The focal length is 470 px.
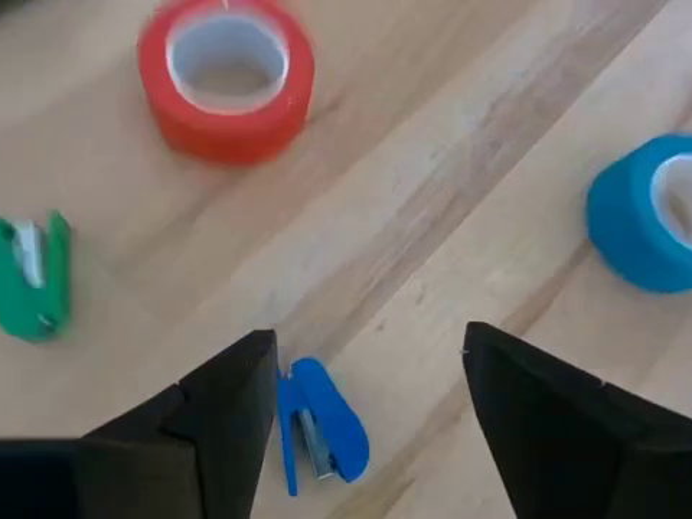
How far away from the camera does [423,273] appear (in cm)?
18.4

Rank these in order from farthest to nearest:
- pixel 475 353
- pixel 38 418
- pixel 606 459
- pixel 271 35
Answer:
pixel 271 35 > pixel 38 418 > pixel 475 353 > pixel 606 459

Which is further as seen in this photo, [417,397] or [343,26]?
[343,26]

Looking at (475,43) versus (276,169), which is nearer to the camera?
(276,169)

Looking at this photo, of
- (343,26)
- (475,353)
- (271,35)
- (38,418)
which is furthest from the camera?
(343,26)

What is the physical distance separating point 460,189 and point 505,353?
0.402 ft

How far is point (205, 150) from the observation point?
6.52 inches

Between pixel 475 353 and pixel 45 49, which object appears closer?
pixel 475 353

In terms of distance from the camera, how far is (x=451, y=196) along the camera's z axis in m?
0.20

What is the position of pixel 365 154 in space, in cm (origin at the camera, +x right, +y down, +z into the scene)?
(0.8, -4.3, 19.5)

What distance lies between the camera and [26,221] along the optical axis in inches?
6.28

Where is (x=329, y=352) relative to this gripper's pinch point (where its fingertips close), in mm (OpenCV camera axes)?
(-11, 14, 58)

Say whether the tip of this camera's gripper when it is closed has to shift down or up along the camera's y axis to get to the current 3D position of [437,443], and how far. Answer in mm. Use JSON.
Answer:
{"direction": "down", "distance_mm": 46}

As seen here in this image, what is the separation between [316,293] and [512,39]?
0.524ft

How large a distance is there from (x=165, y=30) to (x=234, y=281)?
92mm

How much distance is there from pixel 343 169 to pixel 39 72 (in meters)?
0.13

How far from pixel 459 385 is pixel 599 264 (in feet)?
0.27

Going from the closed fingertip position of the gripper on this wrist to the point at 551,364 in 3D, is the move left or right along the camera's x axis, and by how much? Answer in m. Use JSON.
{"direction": "right", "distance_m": 0.031}

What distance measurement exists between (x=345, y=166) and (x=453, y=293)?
0.07 metres

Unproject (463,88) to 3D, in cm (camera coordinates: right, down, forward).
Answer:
(5.3, -7.8, 21.6)

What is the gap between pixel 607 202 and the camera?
0.19 metres

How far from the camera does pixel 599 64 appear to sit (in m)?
0.23

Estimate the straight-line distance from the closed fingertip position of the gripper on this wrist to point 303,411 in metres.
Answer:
0.05

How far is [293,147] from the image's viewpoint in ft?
0.62

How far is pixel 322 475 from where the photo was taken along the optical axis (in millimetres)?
143

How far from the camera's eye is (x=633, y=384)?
7.42 inches

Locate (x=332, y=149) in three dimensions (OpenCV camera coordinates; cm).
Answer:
(-0.6, -4.5, 19.3)
